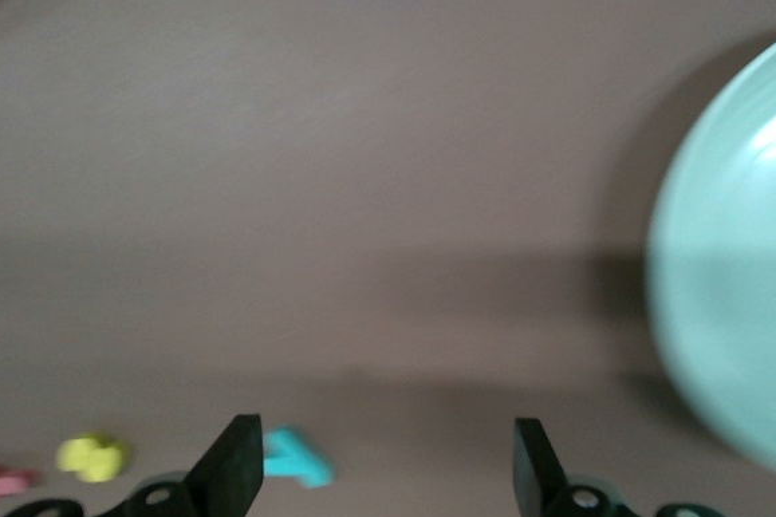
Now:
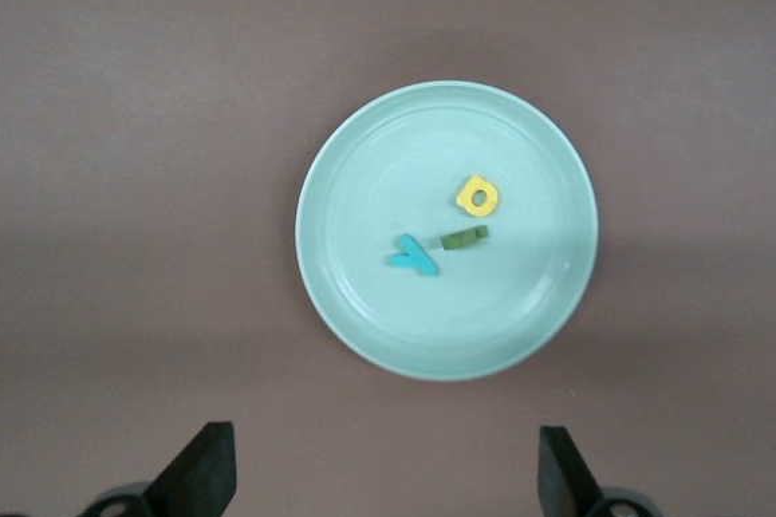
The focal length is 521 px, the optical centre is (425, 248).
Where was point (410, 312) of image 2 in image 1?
out of view
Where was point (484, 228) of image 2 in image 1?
out of view
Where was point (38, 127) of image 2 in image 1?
[239, 75]
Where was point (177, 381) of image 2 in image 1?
[413, 463]
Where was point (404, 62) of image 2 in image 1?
out of view
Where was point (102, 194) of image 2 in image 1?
[325, 178]
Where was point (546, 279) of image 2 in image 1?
out of view
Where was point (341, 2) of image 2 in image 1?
out of view
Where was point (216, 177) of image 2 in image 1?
[502, 153]
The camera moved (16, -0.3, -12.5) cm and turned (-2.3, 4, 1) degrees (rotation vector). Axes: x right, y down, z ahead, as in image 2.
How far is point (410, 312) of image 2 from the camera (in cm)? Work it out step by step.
In image 1: out of view, so can't triangulate
Estimated depth ≈ 36.7 cm
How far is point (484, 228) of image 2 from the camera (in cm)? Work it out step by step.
In image 1: out of view, so can't triangulate
Estimated depth ≈ 35.8 cm
